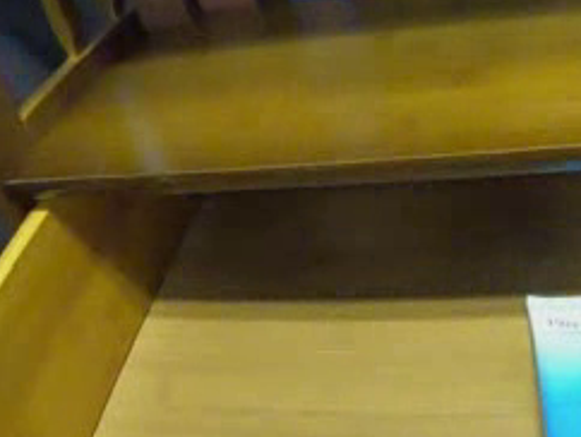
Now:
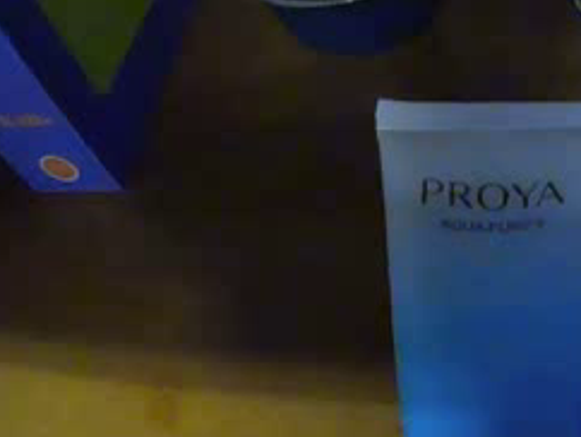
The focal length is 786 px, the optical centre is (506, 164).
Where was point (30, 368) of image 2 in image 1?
[301, 39]
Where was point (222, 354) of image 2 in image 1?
[420, 17]
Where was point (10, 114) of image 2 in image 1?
out of view
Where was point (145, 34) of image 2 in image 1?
out of view
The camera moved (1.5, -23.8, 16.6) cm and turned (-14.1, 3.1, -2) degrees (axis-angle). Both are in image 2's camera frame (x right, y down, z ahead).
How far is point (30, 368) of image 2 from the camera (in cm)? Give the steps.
In image 1: (301, 39)
Lens distortion: too large to triangulate
Estimated depth ≈ 18.9 cm
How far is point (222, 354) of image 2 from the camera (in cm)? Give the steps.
In image 1: (420, 17)
Lens distortion: too large to triangulate
Estimated depth ≈ 19.1 cm
